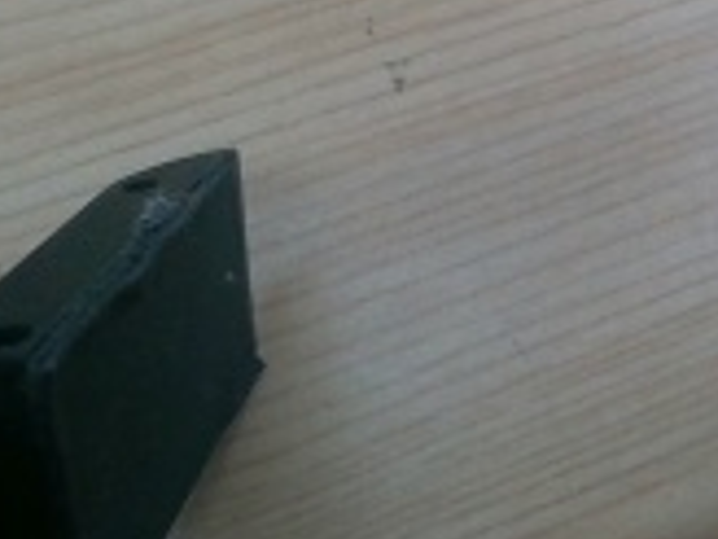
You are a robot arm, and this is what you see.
Does the gap between the lens and point (x=606, y=453) exceed 40 mm?
yep
depth of point (x=378, y=155)
Use millimeters. Roughly is fine.
112
Of the two, point (x=308, y=67) and point (x=177, y=295), which one is farther back?
point (x=308, y=67)
What is the direct line distance between point (x=308, y=67) and point (x=378, y=155)? Use millimeters. Roughly is fine.
15
what depth is point (x=28, y=102) at
Use millimeters. Roughly is fine.
121
How far back from the lens is point (x=181, y=339)? Use millimeters. Roughly is fine.
80
Camera distance of point (x=308, y=466)? Use millimeters. Roughly is fine.
100
